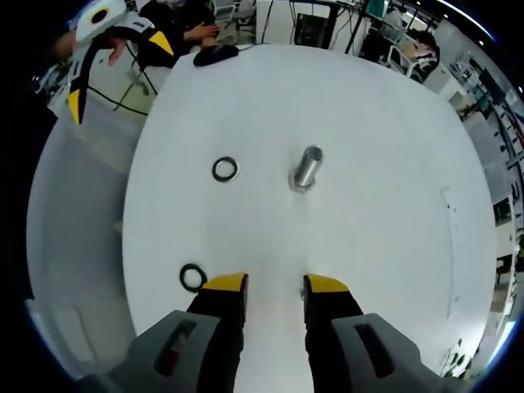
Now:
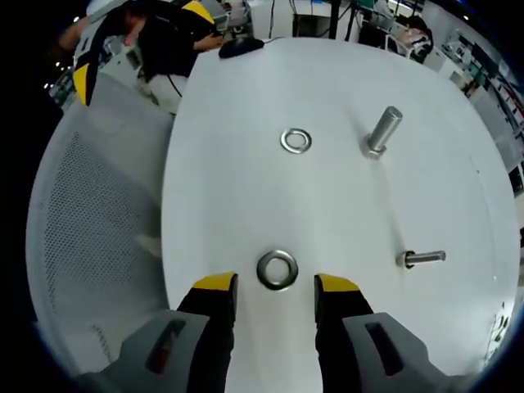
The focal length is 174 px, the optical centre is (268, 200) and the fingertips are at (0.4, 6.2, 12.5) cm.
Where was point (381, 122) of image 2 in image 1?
[302, 162]
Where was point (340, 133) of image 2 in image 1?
[271, 164]
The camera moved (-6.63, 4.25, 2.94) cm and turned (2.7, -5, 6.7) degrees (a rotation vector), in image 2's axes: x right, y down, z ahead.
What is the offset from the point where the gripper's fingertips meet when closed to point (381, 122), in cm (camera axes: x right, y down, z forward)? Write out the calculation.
Match in image 1: (302, 162)
Lens distortion: too large to triangulate
Depth by eye ~ 13.2 cm
Right of the camera ~ 11.1 cm
Down from the camera ~ -7.7 cm
Offset = (right, down, depth) - fingertips = (11.1, -7.7, 13.2) - (0.4, 6.2, 12.5) = (10.7, -13.9, 0.7) cm
Between the fingers? no
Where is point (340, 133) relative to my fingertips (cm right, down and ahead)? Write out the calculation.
Match in image 1: (271, 164)
Lens distortion: too large to triangulate
Depth by eye ~ 18.3 cm
Right of the camera ~ 8.5 cm
Down from the camera ~ -7.9 cm
Offset = (right, down, depth) - fingertips = (8.5, -7.9, 18.3) - (0.4, 6.2, 12.5) = (8.1, -14.1, 5.8) cm
Between the fingers? no
